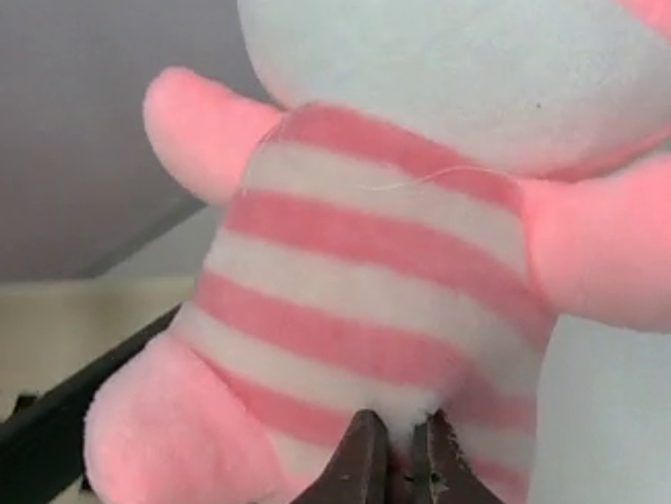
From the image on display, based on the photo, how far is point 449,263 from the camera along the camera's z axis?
13.9 cm

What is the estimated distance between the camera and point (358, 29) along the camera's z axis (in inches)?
5.87

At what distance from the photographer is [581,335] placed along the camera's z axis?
18.60 inches

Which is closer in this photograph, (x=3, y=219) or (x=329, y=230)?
(x=329, y=230)

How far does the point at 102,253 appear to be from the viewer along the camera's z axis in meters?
0.710

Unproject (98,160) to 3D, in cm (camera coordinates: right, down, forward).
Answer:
(-17.7, -6.8, 63.8)

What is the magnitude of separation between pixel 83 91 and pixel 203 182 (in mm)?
436

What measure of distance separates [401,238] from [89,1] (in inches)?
18.29

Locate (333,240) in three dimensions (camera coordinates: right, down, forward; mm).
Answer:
(0, -2, 146)

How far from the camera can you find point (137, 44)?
0.578m

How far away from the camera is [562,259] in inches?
5.41

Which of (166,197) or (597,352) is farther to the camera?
(166,197)

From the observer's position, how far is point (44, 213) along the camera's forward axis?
2.171 feet

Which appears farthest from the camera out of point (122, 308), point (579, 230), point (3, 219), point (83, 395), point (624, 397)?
point (3, 219)

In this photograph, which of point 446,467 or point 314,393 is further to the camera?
point 314,393

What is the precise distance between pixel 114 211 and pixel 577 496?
433mm

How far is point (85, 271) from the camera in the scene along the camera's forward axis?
719mm

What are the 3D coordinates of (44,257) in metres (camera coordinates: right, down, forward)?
(-0.237, 0.006, 0.694)

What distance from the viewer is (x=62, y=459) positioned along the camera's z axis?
23.0 cm

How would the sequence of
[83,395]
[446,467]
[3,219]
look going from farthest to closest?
[3,219], [83,395], [446,467]

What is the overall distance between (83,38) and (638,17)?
494mm

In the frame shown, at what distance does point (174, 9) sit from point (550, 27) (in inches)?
18.57

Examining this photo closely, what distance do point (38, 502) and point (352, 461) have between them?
14.3 cm
